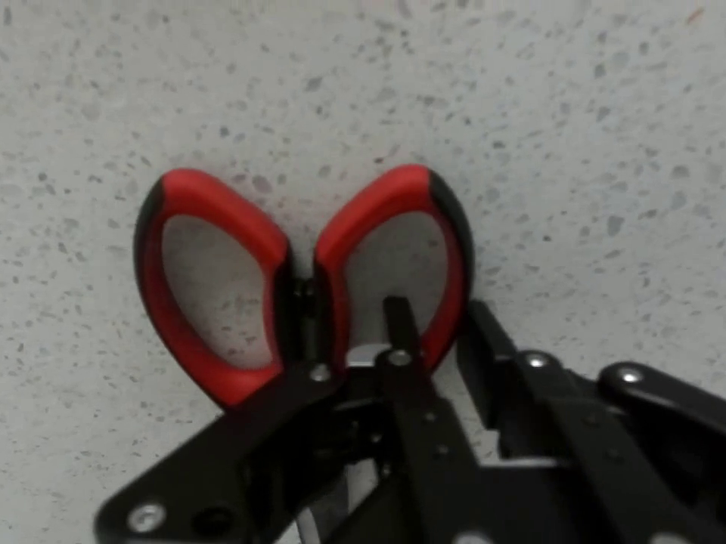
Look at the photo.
camera depth of the red-and-black scissors located at <221, 201>: 13.9 cm
pixel <390, 483> range from camera: 9.2 cm
farther target (pixel <721, 54>, pixel <86, 287>): Pixel <86, 287>
pixel <321, 268> z distance from camera: 14.7 cm
measured depth of pixel <544, 122>: 13.9 cm
depth at pixel <503, 198>: 15.1 cm
sensor-to-pixel <206, 297> distance: 16.7 cm
